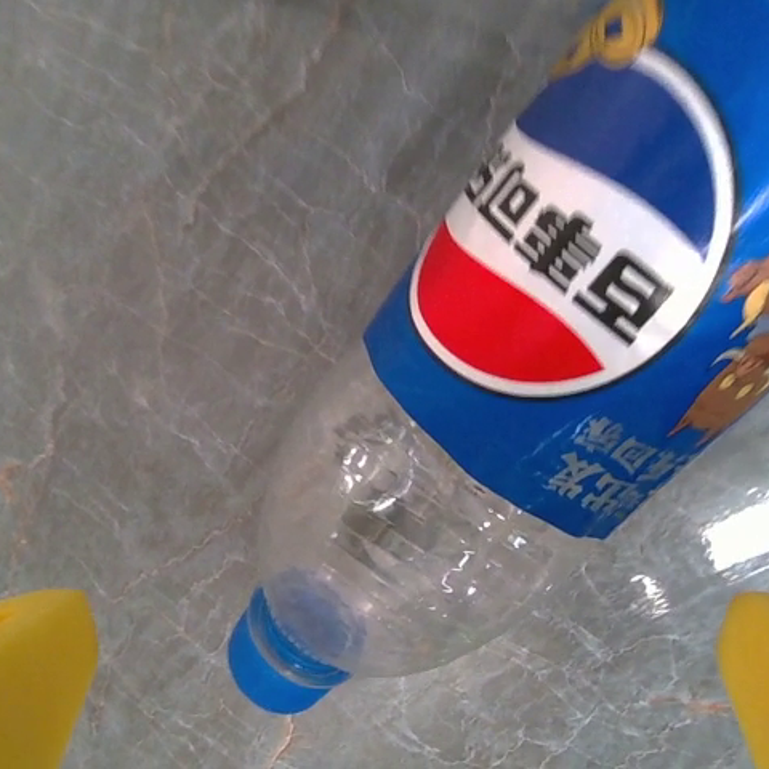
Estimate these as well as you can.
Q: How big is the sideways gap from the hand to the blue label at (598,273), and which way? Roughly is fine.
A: Approximately 3 centimeters right.
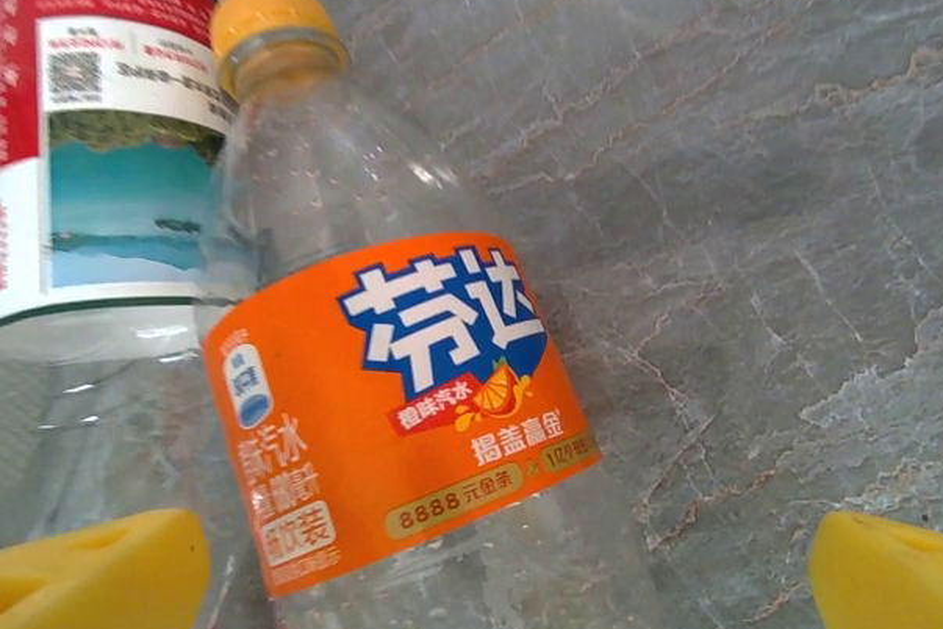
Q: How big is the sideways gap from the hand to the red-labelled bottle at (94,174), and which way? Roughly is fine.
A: Approximately 9 centimeters left.
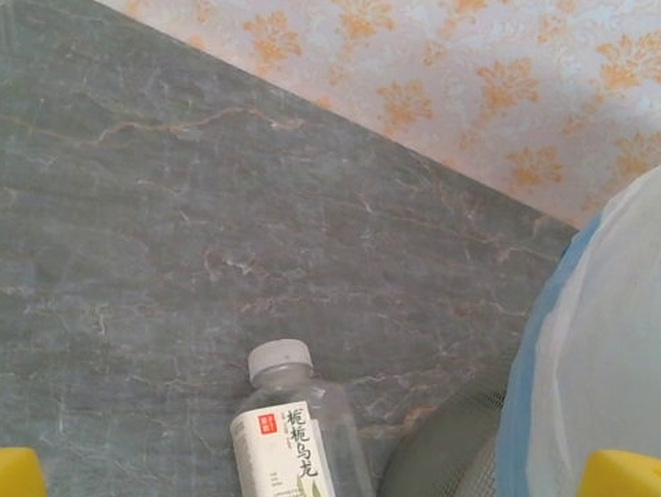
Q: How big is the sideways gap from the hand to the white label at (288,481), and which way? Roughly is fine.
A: Approximately 1 centimeter left.
